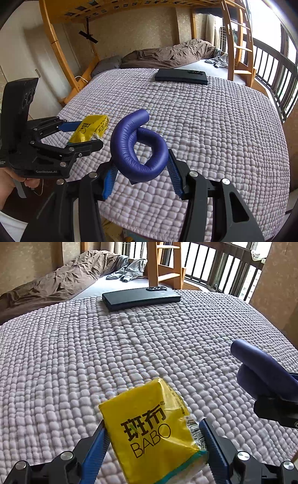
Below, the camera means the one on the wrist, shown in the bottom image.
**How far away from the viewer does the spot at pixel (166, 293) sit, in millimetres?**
Somewhere near 349 mm.

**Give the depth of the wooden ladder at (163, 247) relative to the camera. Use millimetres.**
1057 mm or so.

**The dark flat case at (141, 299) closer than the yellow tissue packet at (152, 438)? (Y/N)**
N

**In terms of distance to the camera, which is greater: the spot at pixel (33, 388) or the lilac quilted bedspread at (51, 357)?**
the lilac quilted bedspread at (51, 357)

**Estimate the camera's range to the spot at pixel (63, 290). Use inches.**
The camera is 48.5 in from the spot at pixel (63, 290).

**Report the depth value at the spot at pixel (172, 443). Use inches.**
Maybe 3.4 in.

